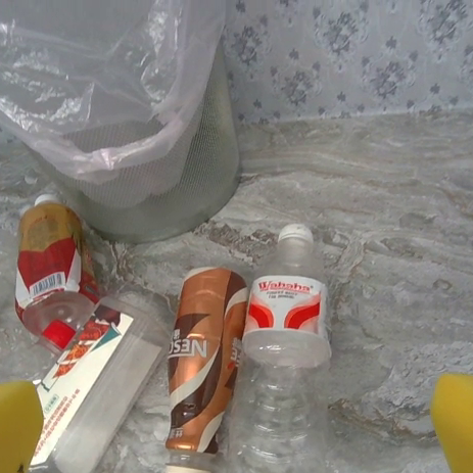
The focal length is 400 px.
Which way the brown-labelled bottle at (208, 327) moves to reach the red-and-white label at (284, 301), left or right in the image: right.
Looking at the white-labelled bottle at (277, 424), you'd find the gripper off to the left in this shot.
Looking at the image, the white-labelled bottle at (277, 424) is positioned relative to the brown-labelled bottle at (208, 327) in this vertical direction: down.
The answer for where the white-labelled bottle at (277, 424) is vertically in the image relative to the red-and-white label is down.
